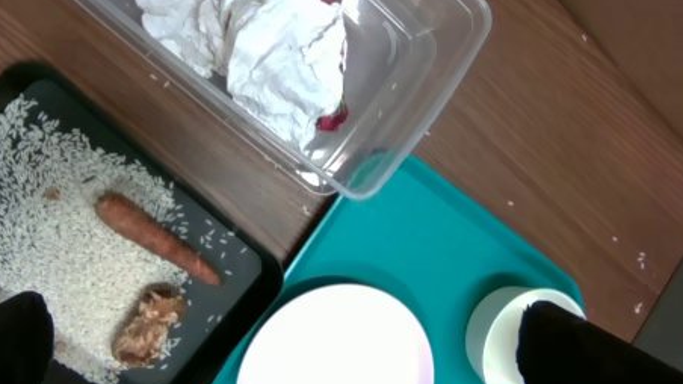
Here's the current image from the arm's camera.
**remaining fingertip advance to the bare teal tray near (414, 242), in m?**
~0.314 m

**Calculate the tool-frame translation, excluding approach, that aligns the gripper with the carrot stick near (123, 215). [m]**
0.129 m left, 0.145 m down

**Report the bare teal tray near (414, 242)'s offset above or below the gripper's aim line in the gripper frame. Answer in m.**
0.219 m down

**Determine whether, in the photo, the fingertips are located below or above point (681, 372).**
above

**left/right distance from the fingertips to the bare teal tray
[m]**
0.122 m right

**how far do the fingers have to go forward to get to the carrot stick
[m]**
~0.250 m

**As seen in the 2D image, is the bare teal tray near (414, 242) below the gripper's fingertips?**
no

